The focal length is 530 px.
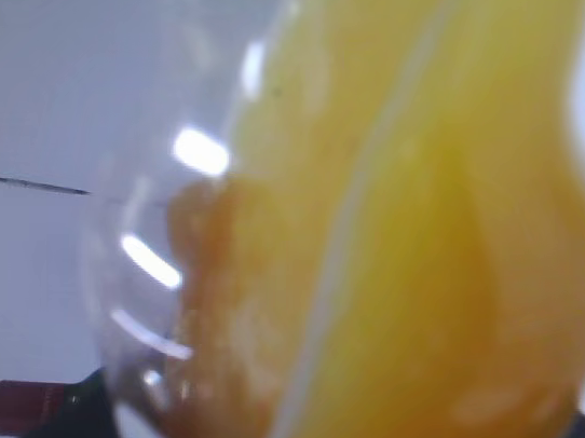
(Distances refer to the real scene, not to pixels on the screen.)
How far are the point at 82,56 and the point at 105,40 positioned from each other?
0.02 m

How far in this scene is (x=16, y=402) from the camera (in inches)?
12.45

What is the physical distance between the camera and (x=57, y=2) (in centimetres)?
35.5

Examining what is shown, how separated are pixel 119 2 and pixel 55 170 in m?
0.13

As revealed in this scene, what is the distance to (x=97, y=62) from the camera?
371mm

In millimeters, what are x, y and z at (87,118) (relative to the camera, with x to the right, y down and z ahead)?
(-144, -71, 380)

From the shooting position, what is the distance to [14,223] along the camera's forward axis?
393mm

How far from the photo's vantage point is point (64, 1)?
0.36 meters

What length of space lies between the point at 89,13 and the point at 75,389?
24.4cm

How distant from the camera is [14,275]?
0.40 m

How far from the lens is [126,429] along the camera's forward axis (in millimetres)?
74

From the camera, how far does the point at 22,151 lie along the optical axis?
1.243 feet

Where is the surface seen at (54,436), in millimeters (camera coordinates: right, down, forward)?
(-31, 29, 73)

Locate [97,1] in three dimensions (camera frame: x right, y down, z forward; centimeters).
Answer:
(-13.0, -14.6, 35.9)

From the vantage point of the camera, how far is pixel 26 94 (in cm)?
36.8
